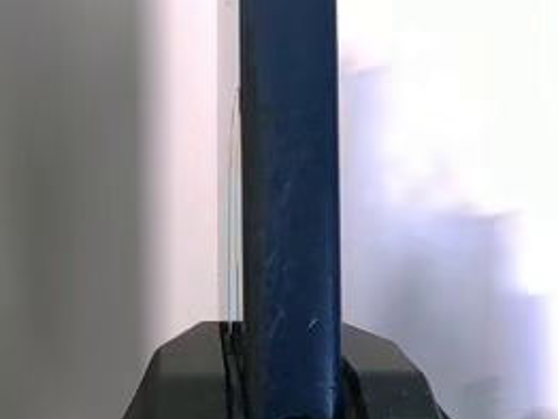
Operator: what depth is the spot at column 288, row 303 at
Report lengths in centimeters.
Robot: 7.4 cm, roughly.
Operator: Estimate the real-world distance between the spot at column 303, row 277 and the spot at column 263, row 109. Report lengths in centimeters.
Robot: Roughly 1.6 cm.
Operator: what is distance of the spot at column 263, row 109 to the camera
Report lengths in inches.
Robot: Approximately 3.1 in.
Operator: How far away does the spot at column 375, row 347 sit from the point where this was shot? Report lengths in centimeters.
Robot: Estimated at 8.5 cm.
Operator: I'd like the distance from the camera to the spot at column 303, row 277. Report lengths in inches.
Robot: Somewhere near 3.0 in.
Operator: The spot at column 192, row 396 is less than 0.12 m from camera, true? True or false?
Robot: true
